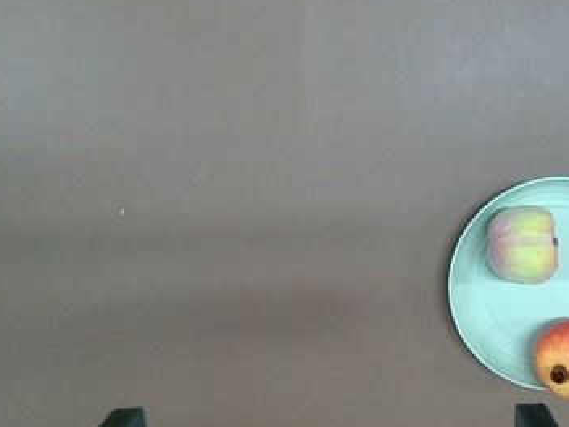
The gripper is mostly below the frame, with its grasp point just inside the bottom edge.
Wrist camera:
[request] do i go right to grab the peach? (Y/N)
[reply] Y
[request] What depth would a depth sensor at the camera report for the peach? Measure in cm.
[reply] about 58.0 centimetres
